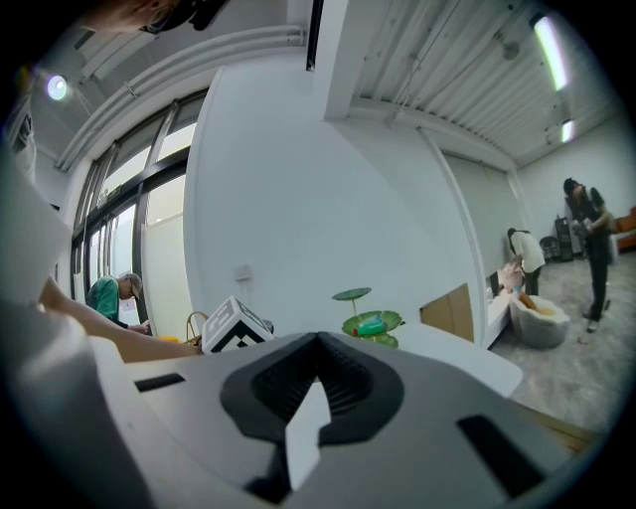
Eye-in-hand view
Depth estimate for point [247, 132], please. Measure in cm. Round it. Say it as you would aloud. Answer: ninety-four centimetres
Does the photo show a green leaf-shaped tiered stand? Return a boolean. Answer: true
